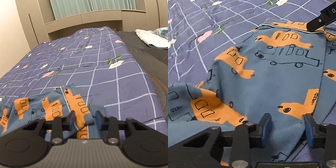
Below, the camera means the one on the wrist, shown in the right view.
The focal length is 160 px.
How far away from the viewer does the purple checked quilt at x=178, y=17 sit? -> ~57.1 centimeters
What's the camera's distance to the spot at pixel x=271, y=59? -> ~24.0 centimeters
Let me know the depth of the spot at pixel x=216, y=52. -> ~28.9 centimeters
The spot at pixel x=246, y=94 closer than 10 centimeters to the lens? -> no
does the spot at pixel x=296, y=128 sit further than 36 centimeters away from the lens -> no
